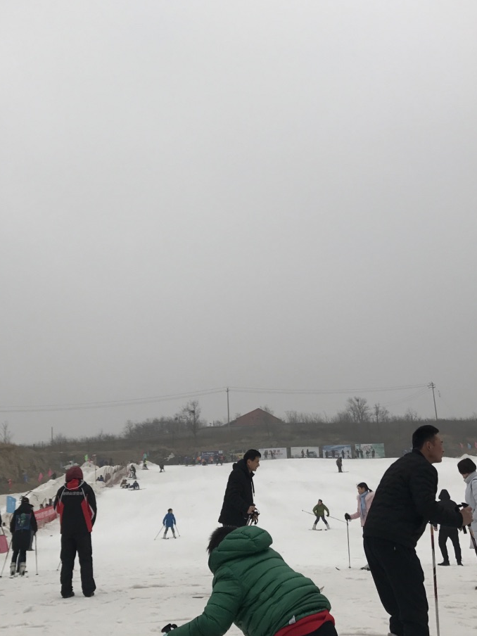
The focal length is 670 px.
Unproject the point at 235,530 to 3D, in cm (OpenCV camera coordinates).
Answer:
(-2, 111, 350)

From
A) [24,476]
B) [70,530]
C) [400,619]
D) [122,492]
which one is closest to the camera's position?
[400,619]

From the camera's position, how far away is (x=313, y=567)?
42.4 feet

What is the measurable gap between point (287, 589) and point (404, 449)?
7240cm

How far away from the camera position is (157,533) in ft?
79.2

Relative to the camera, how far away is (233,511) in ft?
27.2

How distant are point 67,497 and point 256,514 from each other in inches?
118

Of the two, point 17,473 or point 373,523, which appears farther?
point 17,473

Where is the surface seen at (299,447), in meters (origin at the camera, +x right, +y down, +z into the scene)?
(6.56, 14.05, 72.77)

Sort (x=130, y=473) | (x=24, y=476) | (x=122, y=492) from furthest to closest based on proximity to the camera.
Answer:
(x=24, y=476) → (x=130, y=473) → (x=122, y=492)

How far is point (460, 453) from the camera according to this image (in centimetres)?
6749

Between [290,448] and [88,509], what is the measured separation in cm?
5802

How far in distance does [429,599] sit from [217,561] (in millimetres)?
6039

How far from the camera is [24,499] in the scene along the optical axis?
14.8m

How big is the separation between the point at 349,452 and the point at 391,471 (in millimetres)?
58083

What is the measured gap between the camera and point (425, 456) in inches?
201

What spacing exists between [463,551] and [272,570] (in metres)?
15.2

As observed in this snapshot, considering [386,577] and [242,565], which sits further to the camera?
[386,577]

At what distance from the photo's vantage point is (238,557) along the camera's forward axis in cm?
336

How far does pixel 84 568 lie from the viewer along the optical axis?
367 inches

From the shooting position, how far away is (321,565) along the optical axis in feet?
44.6

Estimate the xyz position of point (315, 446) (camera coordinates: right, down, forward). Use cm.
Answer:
(891, 1499, 7808)

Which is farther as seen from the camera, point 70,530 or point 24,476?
point 24,476
